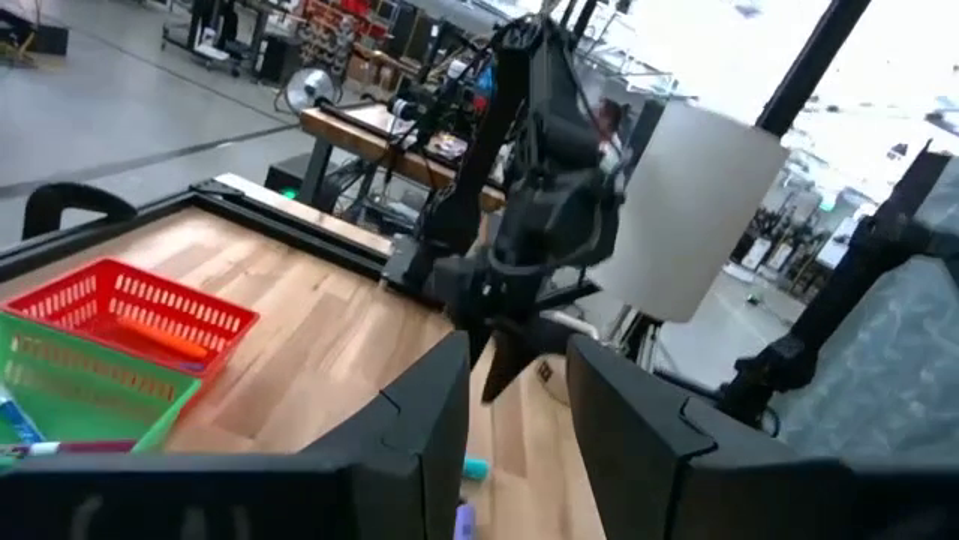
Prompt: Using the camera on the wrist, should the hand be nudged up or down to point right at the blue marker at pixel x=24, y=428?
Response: Down

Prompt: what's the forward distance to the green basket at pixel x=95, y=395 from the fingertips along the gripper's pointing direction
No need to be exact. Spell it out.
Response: Two hundred eighteen millimetres

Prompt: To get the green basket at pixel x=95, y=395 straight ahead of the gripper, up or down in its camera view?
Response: Down

